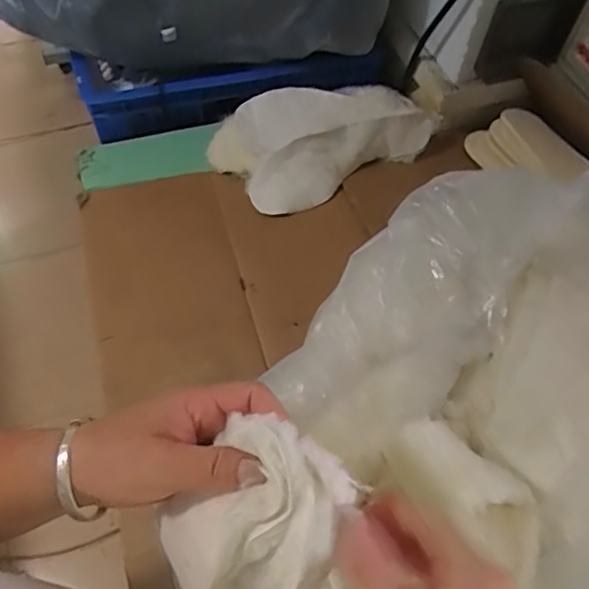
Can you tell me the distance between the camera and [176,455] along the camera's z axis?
318 mm

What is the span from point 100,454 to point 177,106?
65.0 centimetres

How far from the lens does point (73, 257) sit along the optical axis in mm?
1533

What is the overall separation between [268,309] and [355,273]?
0.984ft

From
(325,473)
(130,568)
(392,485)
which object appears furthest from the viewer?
(130,568)

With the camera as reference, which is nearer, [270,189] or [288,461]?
[288,461]

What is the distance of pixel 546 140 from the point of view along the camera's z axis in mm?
841

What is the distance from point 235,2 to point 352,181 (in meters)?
0.282

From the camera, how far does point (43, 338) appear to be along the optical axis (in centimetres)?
159.3

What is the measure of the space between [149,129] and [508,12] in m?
0.523

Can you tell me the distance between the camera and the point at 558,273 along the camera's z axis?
0.513 meters

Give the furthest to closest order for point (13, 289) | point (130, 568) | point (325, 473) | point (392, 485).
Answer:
1. point (13, 289)
2. point (130, 568)
3. point (392, 485)
4. point (325, 473)

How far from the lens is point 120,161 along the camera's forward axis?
860mm

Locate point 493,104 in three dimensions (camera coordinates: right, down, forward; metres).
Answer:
(0.292, -0.279, 0.846)

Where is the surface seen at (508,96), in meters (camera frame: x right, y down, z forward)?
(0.313, -0.289, 0.844)

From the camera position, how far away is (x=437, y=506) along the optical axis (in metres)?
0.408

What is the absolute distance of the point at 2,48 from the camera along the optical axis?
202.5cm

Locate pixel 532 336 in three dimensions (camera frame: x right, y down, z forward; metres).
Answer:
(0.211, 0.038, 0.512)

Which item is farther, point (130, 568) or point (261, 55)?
point (261, 55)

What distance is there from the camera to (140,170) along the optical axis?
0.866 meters

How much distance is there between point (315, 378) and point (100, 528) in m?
0.989

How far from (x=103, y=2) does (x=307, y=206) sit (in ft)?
1.195
